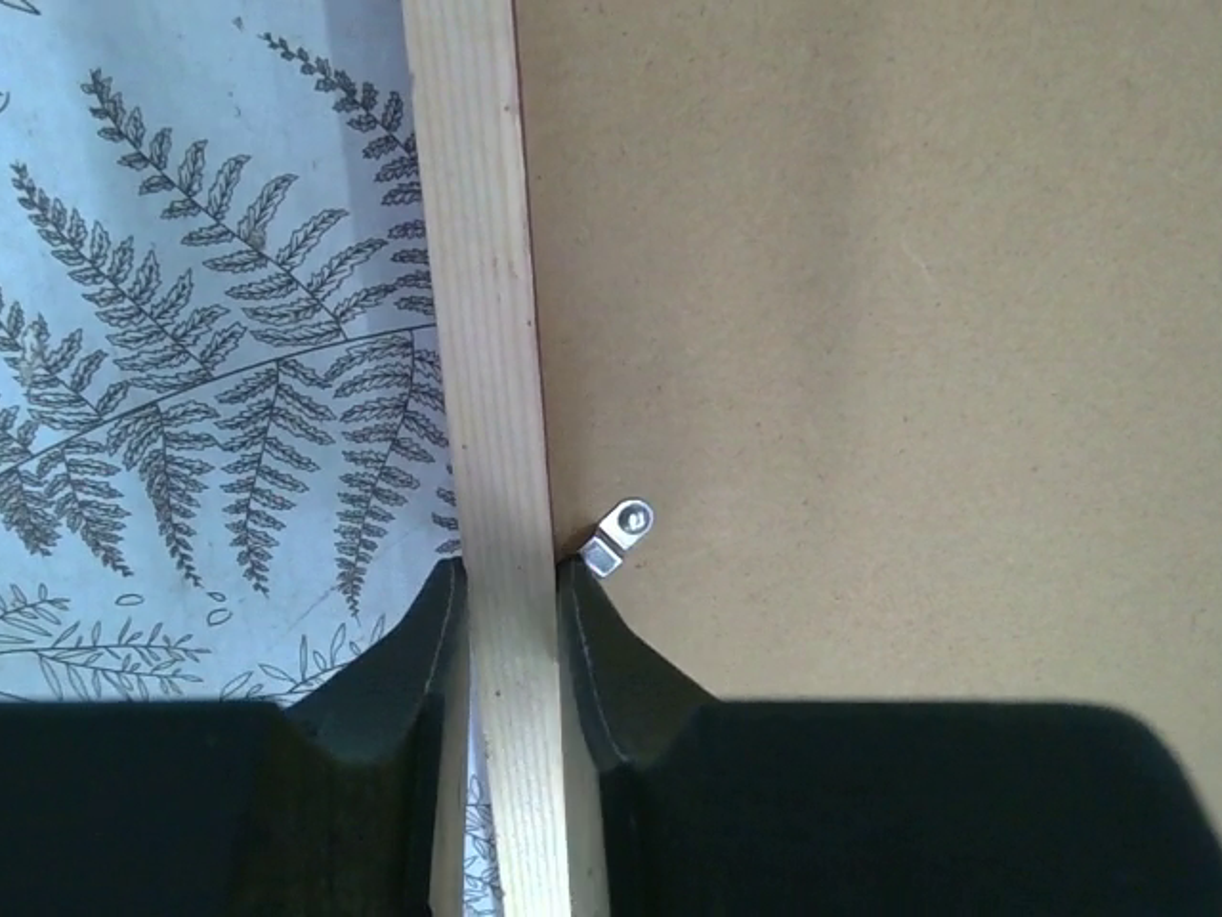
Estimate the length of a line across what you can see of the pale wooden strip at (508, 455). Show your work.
Actual size ≈ 1.5 cm
Edges: (454, 462), (545, 452)
Apparent size = √((545 - 454)² + (462 - 452)²) = 92 px
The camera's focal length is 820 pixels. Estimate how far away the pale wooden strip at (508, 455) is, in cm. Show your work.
Distance from the camera = focal length · actual size / apparent size = 820 · 1.5 / 92 = 13.4 cm
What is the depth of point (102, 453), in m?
0.148
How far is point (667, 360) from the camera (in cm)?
14.8
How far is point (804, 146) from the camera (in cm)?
13.8
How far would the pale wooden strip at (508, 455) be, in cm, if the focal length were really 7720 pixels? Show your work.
Distance from the camera = focal length · actual size / apparent size = 7720 · 1.5 / 92 = 125.9 cm
